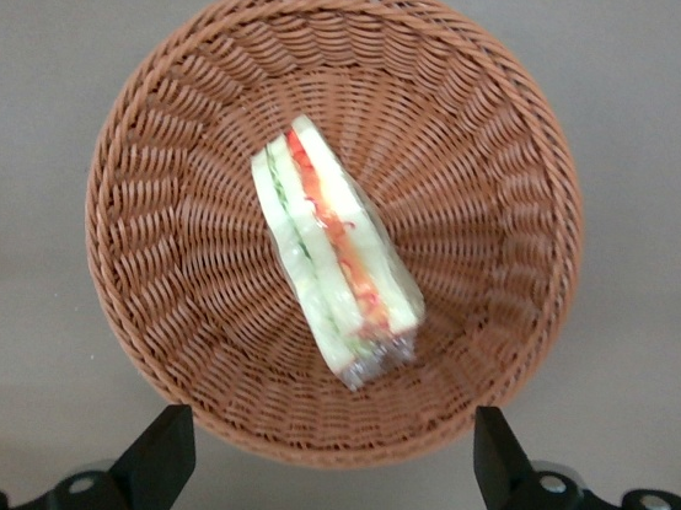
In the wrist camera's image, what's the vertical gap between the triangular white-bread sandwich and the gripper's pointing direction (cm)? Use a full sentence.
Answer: In the wrist view, the vertical jog that puts the tool tip in line with the triangular white-bread sandwich is 4.6 cm up.
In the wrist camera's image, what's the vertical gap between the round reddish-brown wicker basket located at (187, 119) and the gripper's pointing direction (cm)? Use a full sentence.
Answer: In the wrist view, the vertical jog that puts the tool tip in line with the round reddish-brown wicker basket is 11.6 cm up.
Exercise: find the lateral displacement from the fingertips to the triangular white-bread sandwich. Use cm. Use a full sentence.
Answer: The lateral move that lines the hand up with the triangular white-bread sandwich is 0.6 cm left.
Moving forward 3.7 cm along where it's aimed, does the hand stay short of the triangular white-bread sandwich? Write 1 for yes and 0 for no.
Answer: 1
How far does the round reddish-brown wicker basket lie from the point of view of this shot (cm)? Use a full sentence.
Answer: The round reddish-brown wicker basket is at a depth of 29.5 cm.
